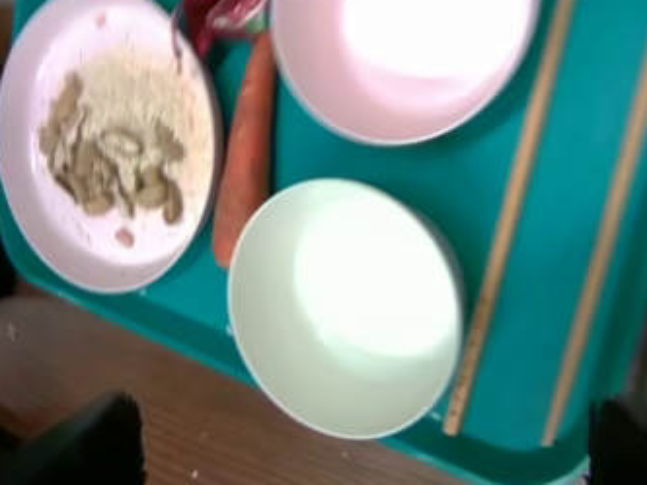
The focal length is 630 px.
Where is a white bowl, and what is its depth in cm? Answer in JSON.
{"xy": [345, 281], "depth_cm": 32.9}
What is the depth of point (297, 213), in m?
0.308
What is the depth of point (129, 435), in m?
0.091
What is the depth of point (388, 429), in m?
0.279
